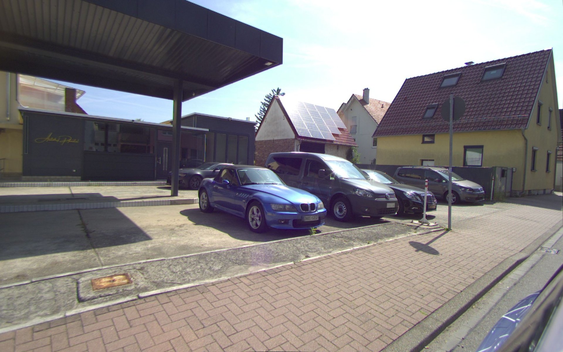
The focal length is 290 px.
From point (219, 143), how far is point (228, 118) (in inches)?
66.3

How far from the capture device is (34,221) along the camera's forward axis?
5599 mm

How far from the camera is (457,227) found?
7.50 meters

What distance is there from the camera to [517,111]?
53.3ft

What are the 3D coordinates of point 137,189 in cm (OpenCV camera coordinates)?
(-595, 69, 1235)

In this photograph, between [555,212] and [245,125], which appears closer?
[555,212]

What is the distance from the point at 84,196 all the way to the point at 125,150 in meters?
8.46

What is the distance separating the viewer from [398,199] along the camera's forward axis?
335 inches

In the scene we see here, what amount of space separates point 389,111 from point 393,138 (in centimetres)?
209

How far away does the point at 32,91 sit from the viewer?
18.2 metres

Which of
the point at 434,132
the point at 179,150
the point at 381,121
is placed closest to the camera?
the point at 179,150

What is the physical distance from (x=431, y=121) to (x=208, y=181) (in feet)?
62.2

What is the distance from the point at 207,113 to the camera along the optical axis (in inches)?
721

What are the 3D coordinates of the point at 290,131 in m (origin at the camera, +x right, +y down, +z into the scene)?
(1.08, -3.44, 25.16)

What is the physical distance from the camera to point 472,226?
7.73 m

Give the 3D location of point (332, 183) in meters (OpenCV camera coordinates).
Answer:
(1.34, 0.26, 7.07)

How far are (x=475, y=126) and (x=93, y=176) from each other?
2137 centimetres

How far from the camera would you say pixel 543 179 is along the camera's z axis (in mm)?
18739

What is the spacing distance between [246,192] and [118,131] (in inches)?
581

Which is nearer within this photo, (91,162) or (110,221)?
(110,221)

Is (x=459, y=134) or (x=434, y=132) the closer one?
(x=459, y=134)

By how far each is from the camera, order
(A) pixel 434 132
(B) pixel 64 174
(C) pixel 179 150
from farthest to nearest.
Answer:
(A) pixel 434 132, (C) pixel 179 150, (B) pixel 64 174

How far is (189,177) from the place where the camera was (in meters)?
7.48
